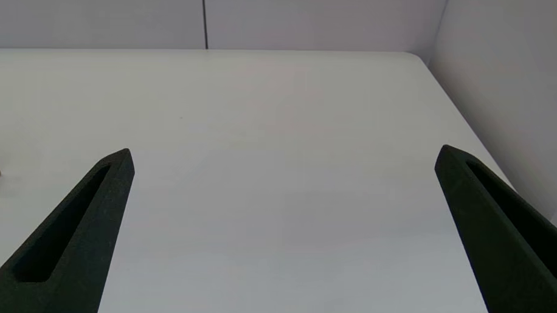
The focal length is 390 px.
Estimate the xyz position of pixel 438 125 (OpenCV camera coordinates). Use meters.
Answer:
(0.204, -0.039, 0.526)

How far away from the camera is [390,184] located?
42.7 cm

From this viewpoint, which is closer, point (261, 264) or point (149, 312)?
point (149, 312)

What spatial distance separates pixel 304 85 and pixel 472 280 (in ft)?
1.193

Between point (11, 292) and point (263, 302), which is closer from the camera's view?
point (11, 292)

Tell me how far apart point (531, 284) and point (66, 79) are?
656 mm

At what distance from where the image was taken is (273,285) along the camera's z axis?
1.040ft

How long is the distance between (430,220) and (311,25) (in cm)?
42.5

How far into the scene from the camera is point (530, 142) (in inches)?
18.44

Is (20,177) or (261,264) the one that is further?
(20,177)

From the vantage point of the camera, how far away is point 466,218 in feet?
0.351

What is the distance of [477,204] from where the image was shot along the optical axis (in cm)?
10.3

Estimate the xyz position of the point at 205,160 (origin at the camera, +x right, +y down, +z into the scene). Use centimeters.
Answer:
(-8.4, 0.4, 44.6)

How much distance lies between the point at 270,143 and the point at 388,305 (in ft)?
0.771

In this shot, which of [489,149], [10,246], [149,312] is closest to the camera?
[149,312]

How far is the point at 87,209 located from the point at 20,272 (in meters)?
0.022

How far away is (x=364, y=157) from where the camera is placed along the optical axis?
1.527 feet

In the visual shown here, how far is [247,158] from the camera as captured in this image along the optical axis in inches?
17.85

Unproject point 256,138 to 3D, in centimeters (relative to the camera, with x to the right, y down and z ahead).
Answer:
(-2.8, -2.2, 48.6)

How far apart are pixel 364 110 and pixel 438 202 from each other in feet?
0.605

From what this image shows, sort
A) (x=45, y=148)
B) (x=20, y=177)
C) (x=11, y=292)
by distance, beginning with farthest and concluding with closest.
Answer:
(x=45, y=148), (x=20, y=177), (x=11, y=292)

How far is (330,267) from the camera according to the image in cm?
33.6

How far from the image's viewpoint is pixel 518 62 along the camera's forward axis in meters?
0.496
